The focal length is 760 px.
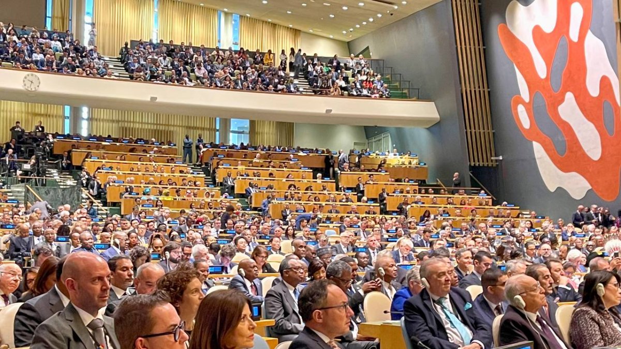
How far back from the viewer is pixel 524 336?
165 inches

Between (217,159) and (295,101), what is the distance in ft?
12.3

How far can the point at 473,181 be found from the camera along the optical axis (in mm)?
23609

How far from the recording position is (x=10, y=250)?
9477 mm

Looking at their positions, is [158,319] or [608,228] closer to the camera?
[158,319]

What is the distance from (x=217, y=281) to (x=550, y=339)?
3.75 meters

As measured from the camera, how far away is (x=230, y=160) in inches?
852

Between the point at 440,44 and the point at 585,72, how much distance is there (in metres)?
5.40

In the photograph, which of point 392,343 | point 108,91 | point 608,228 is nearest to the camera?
point 392,343

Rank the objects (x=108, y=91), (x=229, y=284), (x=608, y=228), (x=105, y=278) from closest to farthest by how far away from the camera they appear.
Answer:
(x=105, y=278) < (x=229, y=284) < (x=608, y=228) < (x=108, y=91)

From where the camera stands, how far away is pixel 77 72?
2122 centimetres

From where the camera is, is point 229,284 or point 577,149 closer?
point 229,284

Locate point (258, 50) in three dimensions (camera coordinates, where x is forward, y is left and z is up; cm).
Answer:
(2709, 187, 446)

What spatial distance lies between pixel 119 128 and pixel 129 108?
158 inches

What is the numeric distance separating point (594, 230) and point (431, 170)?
9737 mm

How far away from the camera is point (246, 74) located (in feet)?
79.8

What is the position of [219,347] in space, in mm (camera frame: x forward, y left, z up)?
(2715, 328, -623)

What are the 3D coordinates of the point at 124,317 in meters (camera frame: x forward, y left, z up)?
(2.52, 0.62, -0.48)

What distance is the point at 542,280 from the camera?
17.2 ft

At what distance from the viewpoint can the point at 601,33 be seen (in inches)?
757

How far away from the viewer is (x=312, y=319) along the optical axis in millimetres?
3518

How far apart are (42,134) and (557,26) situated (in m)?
14.5
